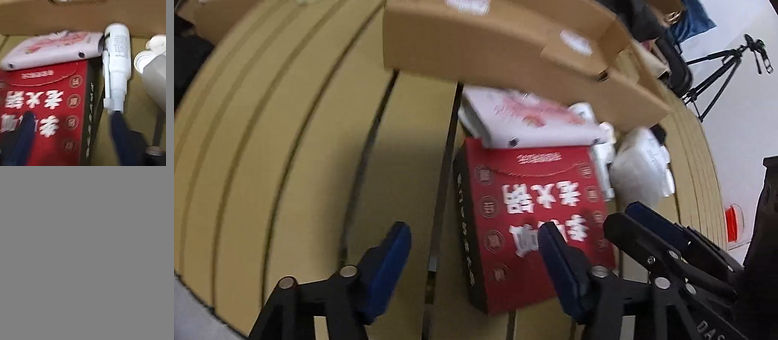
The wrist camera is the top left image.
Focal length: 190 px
Tell me how far into the scene point [156, 38] sits, measured from the camera.
Approx. 20 cm
Tell me the distance between the camera and the flat red printed carton at pixel [42, 119].
Approx. 16 cm
What's the z-distance of the pouch at pixel [52, 48] from the camera?
Approx. 18 cm
In this photo, does point [93, 140] lie less than 9 cm from the point the shot was taken from?
No
Estimate the real-world distance between the pouch at pixel [52, 48] and the flat red printed carton at pixel [42, 119].
Approx. 7 cm
